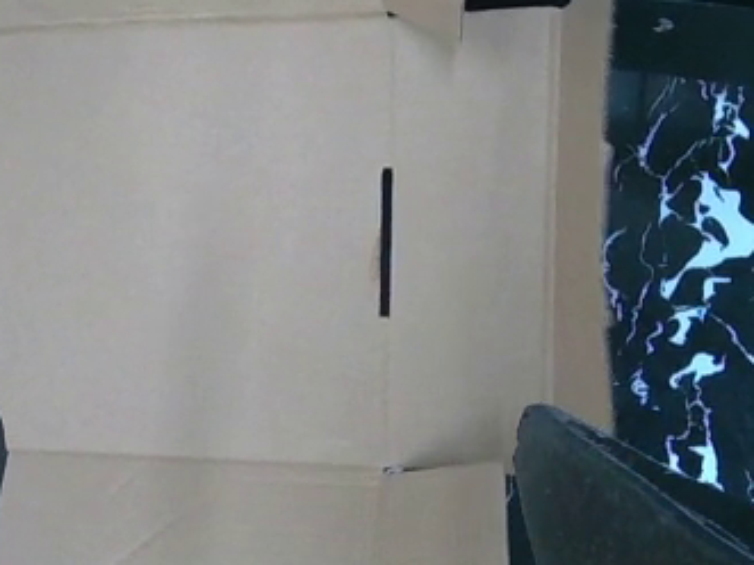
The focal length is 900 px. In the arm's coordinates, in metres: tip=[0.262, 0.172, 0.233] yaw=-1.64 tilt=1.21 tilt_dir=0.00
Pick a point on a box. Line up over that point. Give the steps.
Box: pixel (158, 162)
Going straight down, the gripper lands at: (357, 538)
Offset right in the picture ≈ -0.074 m
Offset up in the picture ≈ 0.151 m
Picture right, in the arm's axes = (cos(yaw), sin(yaw)) = (cos(-1.64), sin(-1.64)) = (-0.069, -0.998)
Picture up, in the arm's axes = (-sin(yaw), cos(yaw)) = (0.998, -0.069)
Move = offset right × picture right + offset up × picture up = -0.074 × (-0.069, -0.998) + 0.151 × (0.998, -0.069) = (0.156, 0.063) m
New position = tip + move = (0.262, 0.172) + (0.156, 0.063) = (0.418, 0.235) m
Distance to move = √(0.156² + 0.063²) = 0.168 m
Lined up already (within 0.02 m)? 0.168 ≥ 0.02, so no
